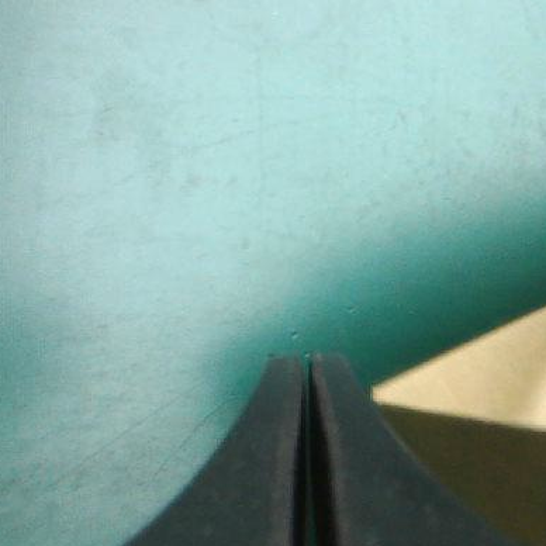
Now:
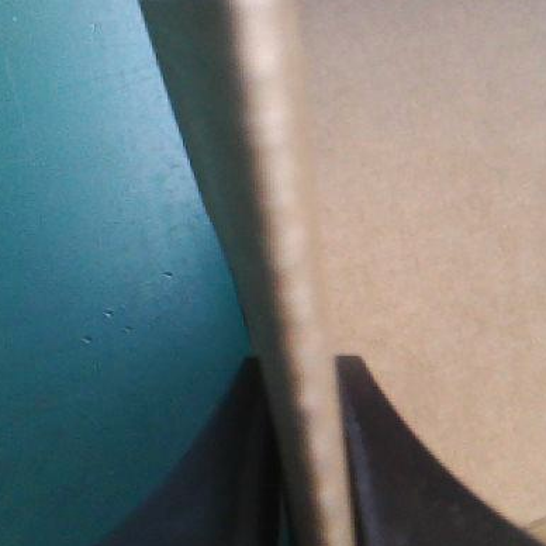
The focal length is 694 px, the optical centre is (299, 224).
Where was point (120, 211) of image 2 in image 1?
[362, 247]
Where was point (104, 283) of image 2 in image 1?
[336, 313]
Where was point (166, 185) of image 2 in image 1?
[404, 234]
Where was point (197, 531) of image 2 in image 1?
on the gripper
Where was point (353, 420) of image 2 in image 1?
on the gripper
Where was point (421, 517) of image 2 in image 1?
on the gripper
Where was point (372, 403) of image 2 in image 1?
on the gripper
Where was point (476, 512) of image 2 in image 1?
on the gripper
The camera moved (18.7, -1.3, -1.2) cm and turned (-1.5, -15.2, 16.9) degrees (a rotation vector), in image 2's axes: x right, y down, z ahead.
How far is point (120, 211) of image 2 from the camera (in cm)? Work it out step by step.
In image 1: (362, 247)
Lens distortion: small
Without the rotation = (362, 247) rotated by (1.5, 15.2, -16.9) degrees = (556, 181)
Disparity in x = 556 - 120 = 436 px
Pixels from centre = 556 - 299 = 257 px
Depth = (focal length · move right - pixels from centre · move ahead) / disparity = (694 · 18.7 - 257 · (-1.2)) / 436 = (12977.8 - (-308.4)) / 436 = 13286.2 / 436 = 30.5 cm
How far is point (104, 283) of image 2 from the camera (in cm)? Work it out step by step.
In image 1: (336, 313)
Lens distortion: small
Without the rotation = (336, 313) rotated by (1.5, 15.2, -16.9) degrees = (548, 256)
Disparity in x = 548 - 104 = 444 px
Pixels from centre = 548 - 299 = 249 px
Depth = (focal length · move right - pixels from centre · move ahead) / disparity = (694 · 18.7 - 249 · (-1.2)) / 444 = (12977.8 - (-298.8)) / 444 = 13276.6 / 444 = 29.9 cm
